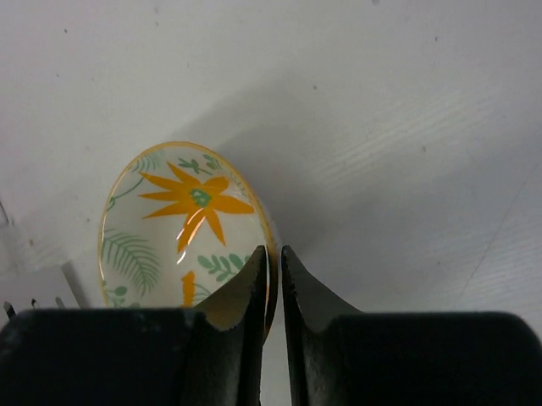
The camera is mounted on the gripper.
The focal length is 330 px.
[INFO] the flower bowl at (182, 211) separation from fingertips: 8.1 centimetres
